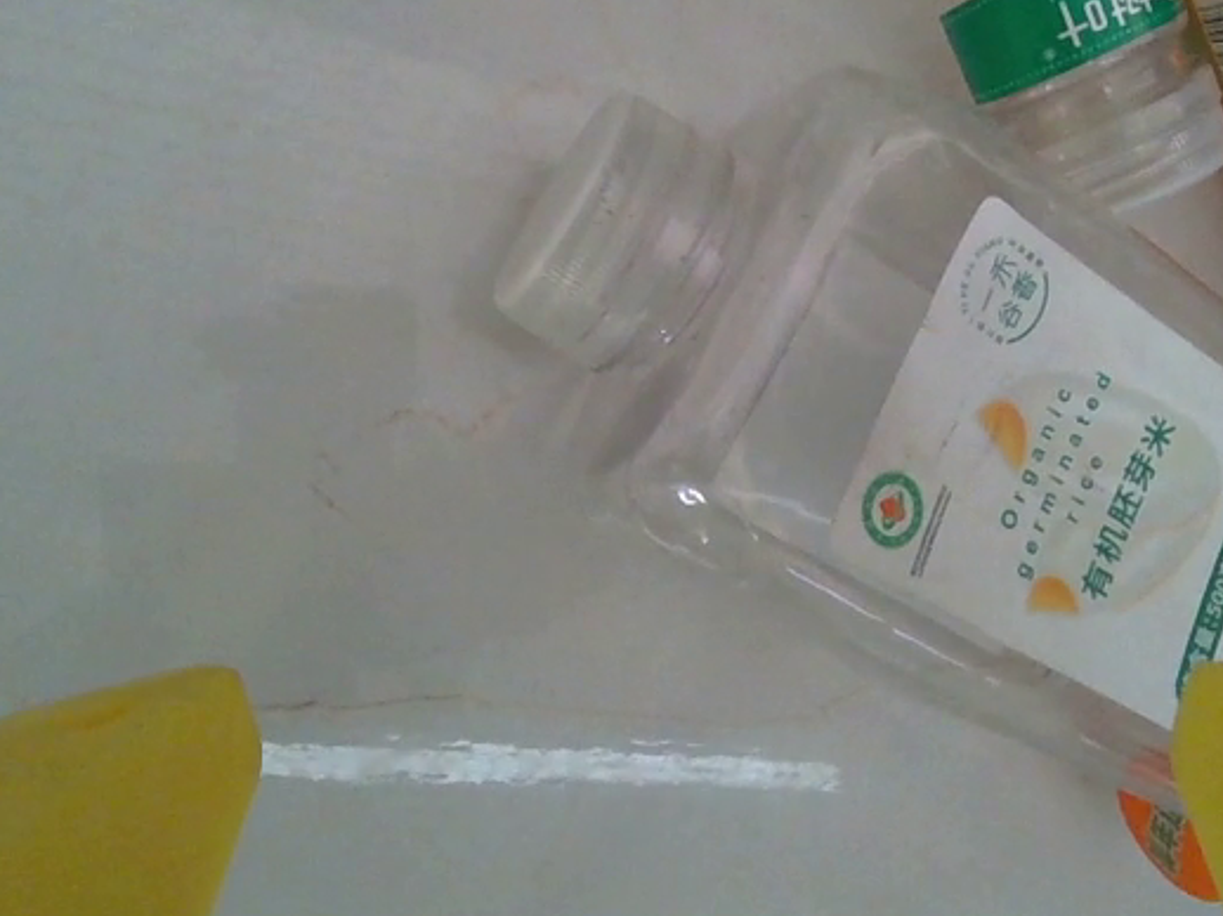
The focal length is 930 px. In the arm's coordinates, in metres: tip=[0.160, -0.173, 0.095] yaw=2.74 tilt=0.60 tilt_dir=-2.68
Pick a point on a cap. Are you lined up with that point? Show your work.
Cap: pixel (619, 232)
Spot straight below the gripper: (529, 558)
Error right in the image ≈ 0.008 m
Error up in the image ≈ 0.056 m
Image right, in the arm's axes = (cos(yaw), sin(yaw)) = (cos(2.74), sin(2.74)) = (-0.920, 0.391)
Image up, in the arm's axes = (-sin(yaw), cos(yaw)) = (-0.391, -0.920)
Move = error right × image right + error up × image up = 0.008 × (-0.920, 0.391) + 0.056 × (-0.391, -0.920) = (-0.029, -0.048) m
Target = tip + move = (0.160, -0.173) + (-0.029, -0.048) = (0.131, -0.221) m
Length of the move = √((-0.029)² + (-0.048)²) = 0.056 m
Lined up (within 0.02 m)? 0.056 ≥ 0.02, so no
